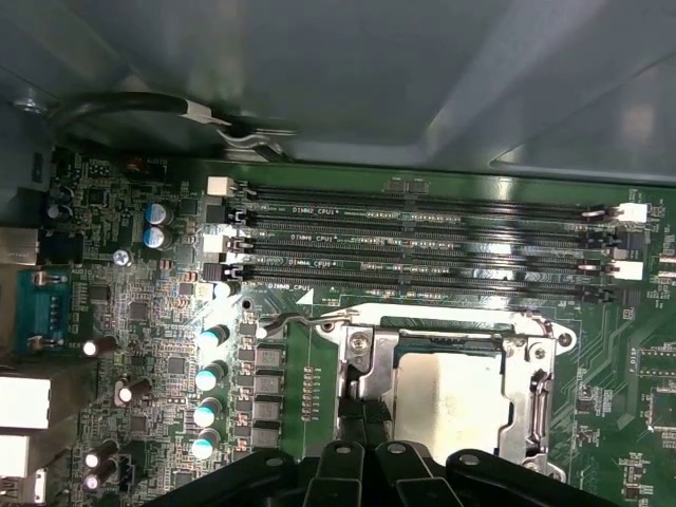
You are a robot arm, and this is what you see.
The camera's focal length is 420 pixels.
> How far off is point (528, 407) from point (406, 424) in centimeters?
4.8 centimetres
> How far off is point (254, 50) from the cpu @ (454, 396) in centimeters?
13.6 centimetres
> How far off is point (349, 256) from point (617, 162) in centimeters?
10.1 centimetres
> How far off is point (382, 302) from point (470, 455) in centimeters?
6.8 centimetres
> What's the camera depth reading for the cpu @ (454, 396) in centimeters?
15.9 centimetres
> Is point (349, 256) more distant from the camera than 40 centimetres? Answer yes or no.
no
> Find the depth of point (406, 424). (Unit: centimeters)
16.1 centimetres
